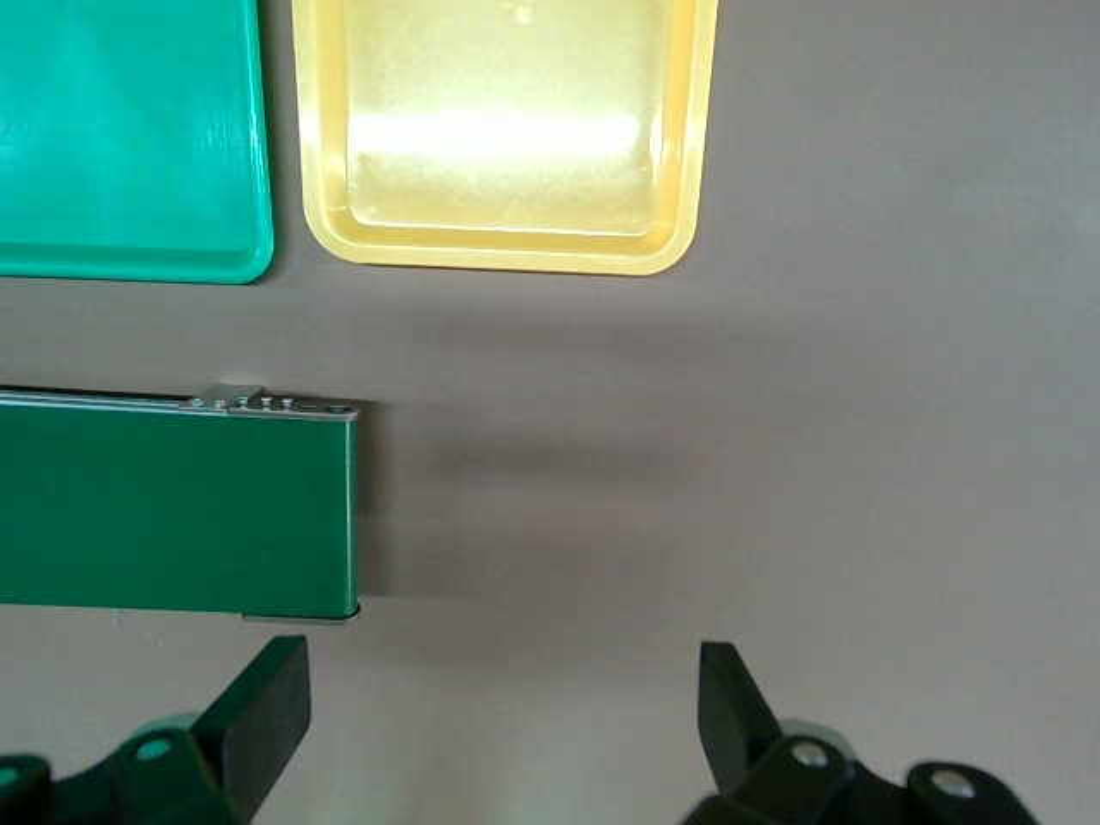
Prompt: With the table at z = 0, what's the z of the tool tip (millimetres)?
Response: around 354 mm

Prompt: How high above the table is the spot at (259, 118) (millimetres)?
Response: around 18 mm

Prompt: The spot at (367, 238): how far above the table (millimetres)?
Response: around 16 mm

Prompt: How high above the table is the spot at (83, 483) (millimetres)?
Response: around 71 mm

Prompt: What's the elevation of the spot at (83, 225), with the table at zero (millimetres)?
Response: around 0 mm

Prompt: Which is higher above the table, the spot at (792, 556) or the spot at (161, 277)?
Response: the spot at (161, 277)

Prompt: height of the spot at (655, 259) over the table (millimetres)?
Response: around 25 mm

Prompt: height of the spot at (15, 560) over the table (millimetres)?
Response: around 72 mm

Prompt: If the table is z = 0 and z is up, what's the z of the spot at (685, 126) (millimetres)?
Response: around 23 mm

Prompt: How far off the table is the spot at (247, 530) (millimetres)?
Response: around 68 mm

